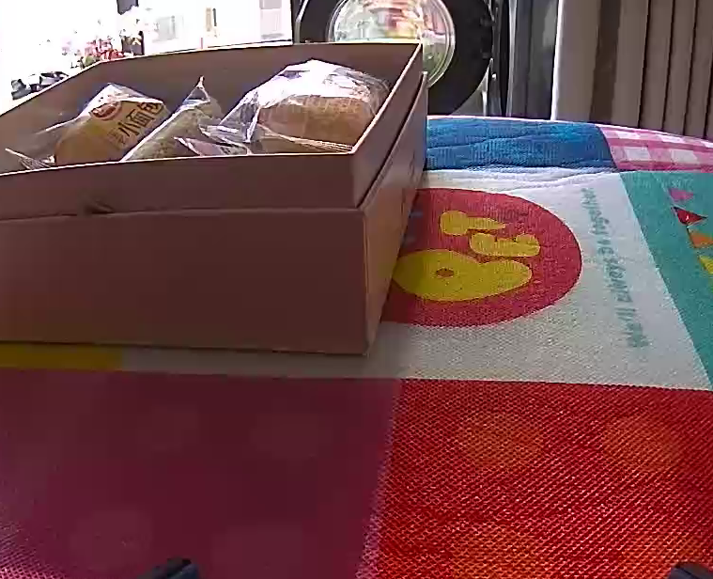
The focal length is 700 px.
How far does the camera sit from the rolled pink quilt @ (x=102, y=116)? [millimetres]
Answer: I can't spot any rolled pink quilt.
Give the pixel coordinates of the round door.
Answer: (x=389, y=23)
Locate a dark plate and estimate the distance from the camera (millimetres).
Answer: The camera can't see the dark plate from here.
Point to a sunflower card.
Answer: I don't see a sunflower card.
